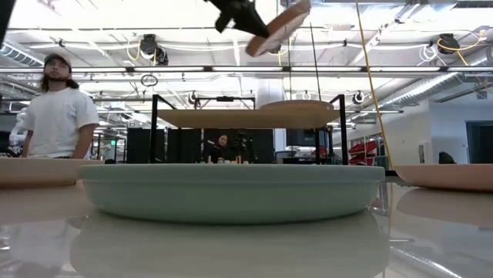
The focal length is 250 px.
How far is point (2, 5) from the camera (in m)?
0.40
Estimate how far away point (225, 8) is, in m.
0.43
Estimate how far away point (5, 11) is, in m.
0.41
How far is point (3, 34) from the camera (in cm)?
41.2
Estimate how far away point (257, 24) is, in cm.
50.8
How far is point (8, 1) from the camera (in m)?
0.41
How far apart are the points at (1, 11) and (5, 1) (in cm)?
1.6
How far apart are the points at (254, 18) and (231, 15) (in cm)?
8.3
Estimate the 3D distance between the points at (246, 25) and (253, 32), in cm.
1.9
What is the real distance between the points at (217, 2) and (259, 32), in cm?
10.0
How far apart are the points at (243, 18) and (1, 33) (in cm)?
41.1
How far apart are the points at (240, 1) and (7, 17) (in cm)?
38.7
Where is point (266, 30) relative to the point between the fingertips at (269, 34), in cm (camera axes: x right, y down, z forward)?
-0.7, -0.3, -1.2
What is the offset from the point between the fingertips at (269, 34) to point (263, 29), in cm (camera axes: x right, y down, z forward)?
-1.4, -0.4, -1.3
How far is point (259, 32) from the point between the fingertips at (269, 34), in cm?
2.2
